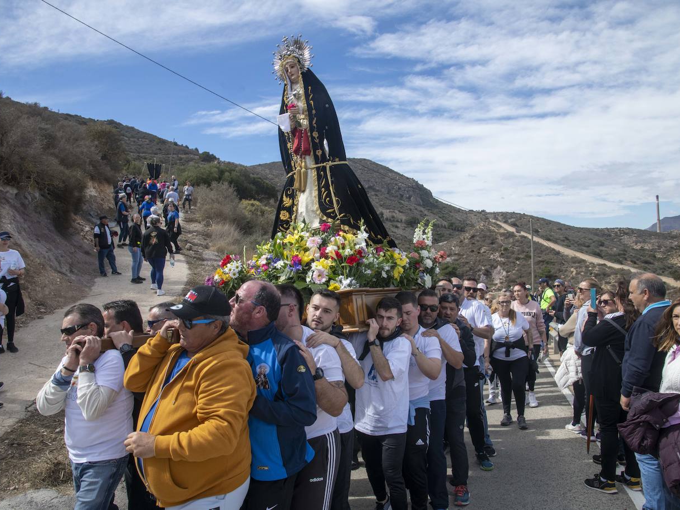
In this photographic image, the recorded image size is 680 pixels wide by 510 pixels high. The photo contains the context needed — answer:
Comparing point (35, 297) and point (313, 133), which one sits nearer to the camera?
point (313, 133)

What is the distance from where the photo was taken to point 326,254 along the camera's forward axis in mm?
4830

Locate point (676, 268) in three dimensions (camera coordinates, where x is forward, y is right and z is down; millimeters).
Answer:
(41590, 27043, 1051)

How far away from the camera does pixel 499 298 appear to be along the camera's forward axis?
7.27 metres

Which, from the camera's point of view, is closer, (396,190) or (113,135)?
(113,135)

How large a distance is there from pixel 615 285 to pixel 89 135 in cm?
3534

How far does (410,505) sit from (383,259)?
91.5 inches

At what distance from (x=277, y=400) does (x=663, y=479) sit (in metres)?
2.85

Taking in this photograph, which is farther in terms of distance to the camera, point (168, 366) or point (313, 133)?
point (313, 133)

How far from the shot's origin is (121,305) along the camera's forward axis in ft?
11.6

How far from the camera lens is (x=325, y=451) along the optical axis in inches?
129

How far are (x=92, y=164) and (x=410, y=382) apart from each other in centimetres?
2470

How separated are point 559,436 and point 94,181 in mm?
23979

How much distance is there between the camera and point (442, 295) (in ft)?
18.0

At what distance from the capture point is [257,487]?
2798 mm

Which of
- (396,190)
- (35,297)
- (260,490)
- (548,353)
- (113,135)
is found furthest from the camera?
(396,190)

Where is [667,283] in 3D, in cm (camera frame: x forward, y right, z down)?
(3474, 2200, 189)

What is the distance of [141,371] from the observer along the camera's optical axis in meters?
2.84

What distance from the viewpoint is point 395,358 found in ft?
13.3

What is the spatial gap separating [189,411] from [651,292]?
389 cm

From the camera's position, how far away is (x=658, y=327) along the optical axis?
3.92 meters

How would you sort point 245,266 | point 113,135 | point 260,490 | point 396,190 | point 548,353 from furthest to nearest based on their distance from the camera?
point 396,190 → point 113,135 → point 548,353 → point 245,266 → point 260,490

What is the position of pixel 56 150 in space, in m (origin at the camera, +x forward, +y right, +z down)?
(20.21, -11.34, -4.20)
